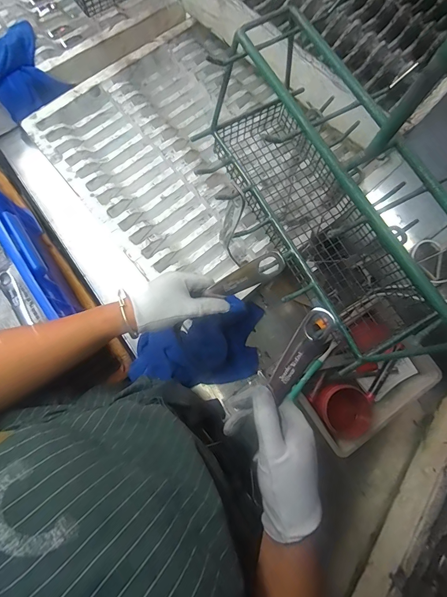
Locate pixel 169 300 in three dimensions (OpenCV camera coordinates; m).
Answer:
(-0.064, 0.000, 0.393)

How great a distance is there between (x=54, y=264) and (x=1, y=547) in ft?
1.807

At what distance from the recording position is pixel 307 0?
2.053 feet

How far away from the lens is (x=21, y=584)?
186 mm

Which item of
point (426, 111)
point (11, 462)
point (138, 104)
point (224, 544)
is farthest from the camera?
point (138, 104)

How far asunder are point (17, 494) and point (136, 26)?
856 mm

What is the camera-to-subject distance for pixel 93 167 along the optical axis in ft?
2.041

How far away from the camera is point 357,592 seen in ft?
1.862

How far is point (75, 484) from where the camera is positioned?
235 mm

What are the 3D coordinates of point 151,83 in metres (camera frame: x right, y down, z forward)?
(-0.157, -0.468, 0.689)

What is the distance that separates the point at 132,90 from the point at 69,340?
0.552 metres

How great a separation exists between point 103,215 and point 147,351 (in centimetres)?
26.0

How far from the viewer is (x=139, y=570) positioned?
0.218m

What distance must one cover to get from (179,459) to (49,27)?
2.937 feet

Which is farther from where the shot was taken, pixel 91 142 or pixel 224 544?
pixel 91 142

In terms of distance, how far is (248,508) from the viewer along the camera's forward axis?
0.360 metres

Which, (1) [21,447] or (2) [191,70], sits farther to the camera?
(2) [191,70]

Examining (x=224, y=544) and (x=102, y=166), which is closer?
(x=224, y=544)

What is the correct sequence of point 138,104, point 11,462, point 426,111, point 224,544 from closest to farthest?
point 11,462
point 224,544
point 426,111
point 138,104

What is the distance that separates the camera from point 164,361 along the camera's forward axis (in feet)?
1.883

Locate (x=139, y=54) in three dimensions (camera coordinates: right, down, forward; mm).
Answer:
(-178, -517, 666)

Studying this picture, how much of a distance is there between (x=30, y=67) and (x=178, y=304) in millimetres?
634

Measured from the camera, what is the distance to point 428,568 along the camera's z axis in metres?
0.547
